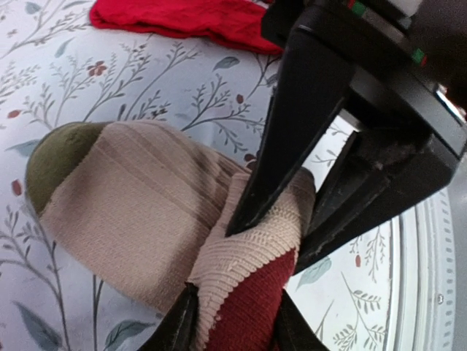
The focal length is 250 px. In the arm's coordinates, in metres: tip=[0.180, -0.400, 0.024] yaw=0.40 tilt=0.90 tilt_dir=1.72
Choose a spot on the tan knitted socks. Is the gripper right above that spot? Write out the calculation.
Tan knitted socks: pixel (139, 197)
Spot straight below the gripper: (232, 298)
Offset right in the image ≈ -0.041 m
Offset up in the image ≈ 0.041 m
Image right, in the arm's axes = (cos(yaw), sin(yaw)) = (cos(0.40), sin(0.40)) = (0.921, 0.389)
Image up, in the arm's axes = (-sin(yaw), cos(yaw)) = (-0.389, 0.921)
Move = offset right * image right + offset up * image up = -0.041 * (0.921, 0.389) + 0.041 * (-0.389, 0.921) = (-0.054, 0.022) m
Goal = tip + move = (0.180, -0.400) + (-0.054, 0.022) = (0.126, -0.378) m
Length of the move = sqrt((-0.054)^2 + 0.022^2) = 0.058 m
Lined up (within 0.02 m)? 0.058 >= 0.02, so no
